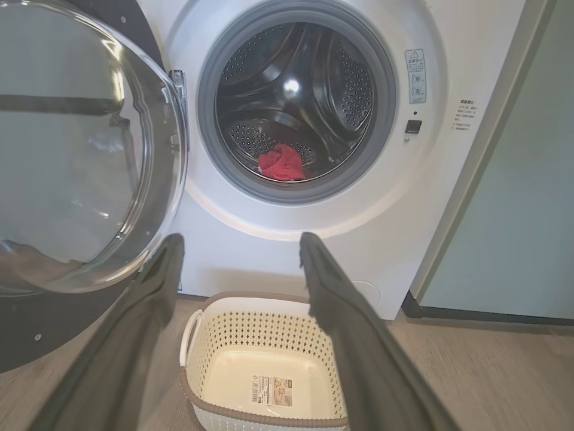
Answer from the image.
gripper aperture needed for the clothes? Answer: Roughly 8.0 cm.
